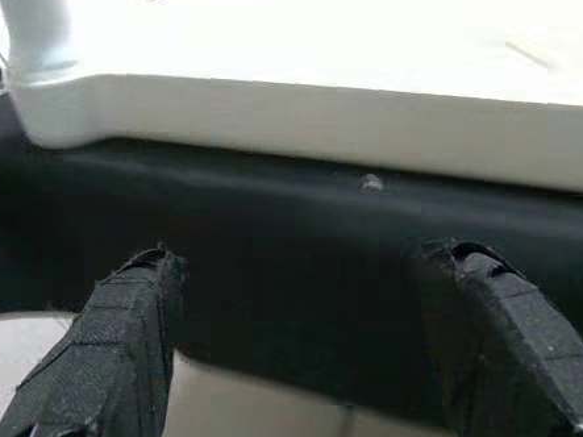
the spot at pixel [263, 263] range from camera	8.3 inches
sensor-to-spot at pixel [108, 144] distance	9.0 inches
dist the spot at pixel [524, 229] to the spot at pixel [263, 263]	3.7 inches
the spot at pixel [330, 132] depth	7.9 inches
